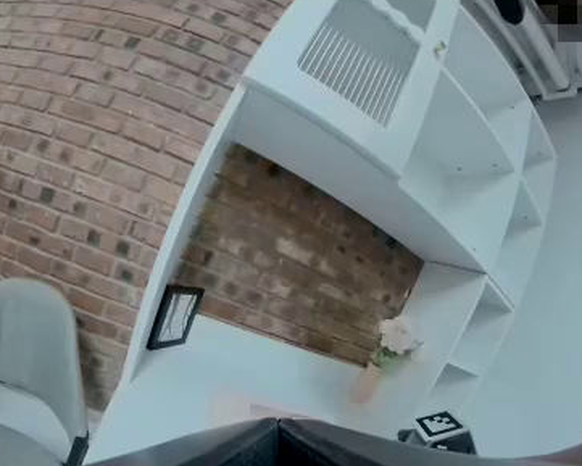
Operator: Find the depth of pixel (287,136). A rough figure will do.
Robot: ~0.46 metres.
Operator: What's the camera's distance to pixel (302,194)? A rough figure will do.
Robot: ~0.72 metres.
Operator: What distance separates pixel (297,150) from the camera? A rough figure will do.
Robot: ~0.51 metres.
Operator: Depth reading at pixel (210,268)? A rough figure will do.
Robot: ~0.64 metres.
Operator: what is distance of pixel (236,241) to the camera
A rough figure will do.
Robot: ~0.67 metres.
